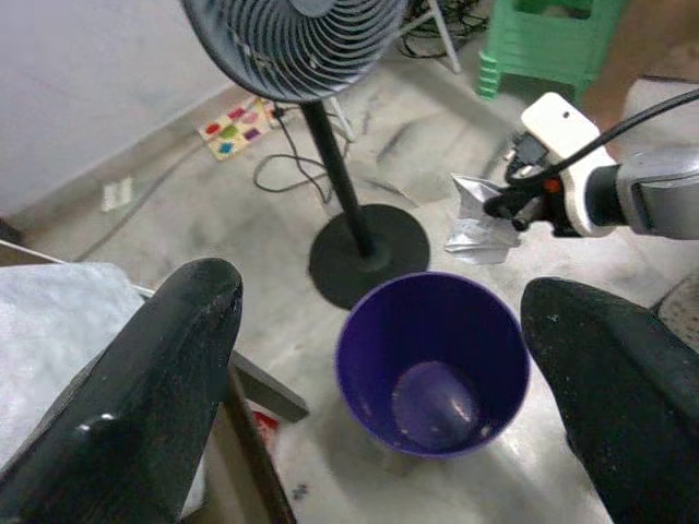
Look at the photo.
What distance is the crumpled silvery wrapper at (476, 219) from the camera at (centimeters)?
I'd estimate 44.1cm.
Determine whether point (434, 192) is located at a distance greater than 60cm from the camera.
yes
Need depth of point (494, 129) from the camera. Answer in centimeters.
The depth is 121.3cm.
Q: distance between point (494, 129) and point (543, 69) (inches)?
Looks like 7.3in.
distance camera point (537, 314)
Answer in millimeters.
I'd say 98mm.
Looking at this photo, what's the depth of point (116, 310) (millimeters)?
Close to 313mm.
